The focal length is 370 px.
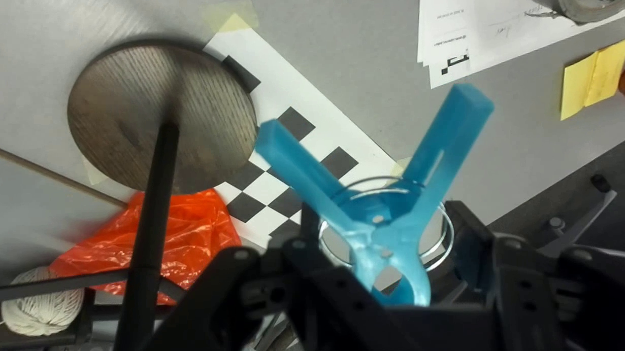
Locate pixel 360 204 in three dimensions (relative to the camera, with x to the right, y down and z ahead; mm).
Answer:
(19, 11, 145)

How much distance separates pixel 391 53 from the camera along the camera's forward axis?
1.169ft

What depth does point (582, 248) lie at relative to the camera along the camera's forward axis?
11.7 centimetres

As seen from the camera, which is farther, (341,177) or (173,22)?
(341,177)

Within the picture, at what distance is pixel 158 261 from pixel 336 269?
0.171 metres

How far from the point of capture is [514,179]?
0.533 meters

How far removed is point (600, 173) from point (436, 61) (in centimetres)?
168.9

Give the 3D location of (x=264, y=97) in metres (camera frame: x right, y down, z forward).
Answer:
(-0.047, -0.076, 0.360)

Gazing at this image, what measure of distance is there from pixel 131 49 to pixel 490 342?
1.024ft

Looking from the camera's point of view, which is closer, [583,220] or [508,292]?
[508,292]

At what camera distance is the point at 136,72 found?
307 mm

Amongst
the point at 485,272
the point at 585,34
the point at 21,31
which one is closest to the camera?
the point at 485,272

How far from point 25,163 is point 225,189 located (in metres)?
0.192

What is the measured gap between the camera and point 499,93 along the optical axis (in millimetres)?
417

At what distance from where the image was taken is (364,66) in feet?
1.182

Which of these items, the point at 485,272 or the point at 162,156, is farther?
the point at 162,156

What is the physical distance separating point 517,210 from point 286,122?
1.677 meters

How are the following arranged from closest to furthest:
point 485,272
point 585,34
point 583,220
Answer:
point 485,272
point 585,34
point 583,220

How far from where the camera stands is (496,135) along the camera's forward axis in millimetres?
462

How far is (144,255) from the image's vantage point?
9.16 inches

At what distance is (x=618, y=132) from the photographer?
0.506m

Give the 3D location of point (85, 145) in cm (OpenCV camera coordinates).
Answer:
(-20.9, -2.7, 34.2)

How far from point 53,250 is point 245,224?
0.223 metres
